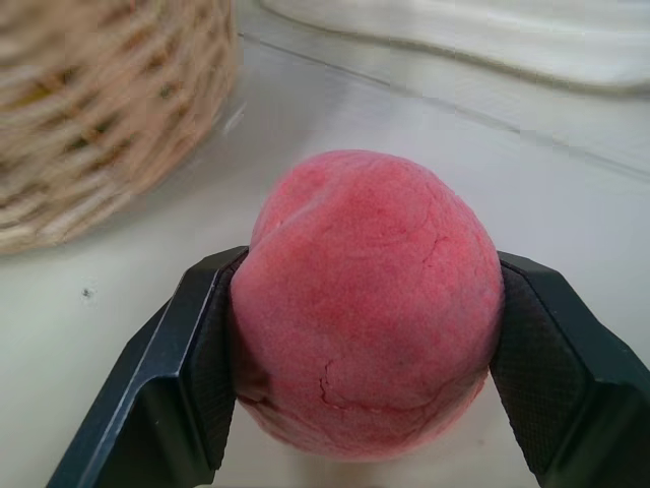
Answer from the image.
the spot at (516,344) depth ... 2.9 inches.
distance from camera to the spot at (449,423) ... 3.0 inches.
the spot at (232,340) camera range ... 2.9 inches.
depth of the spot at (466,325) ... 2.7 inches.
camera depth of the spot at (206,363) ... 2.5 inches.
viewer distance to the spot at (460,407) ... 3.0 inches.
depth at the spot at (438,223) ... 2.9 inches.
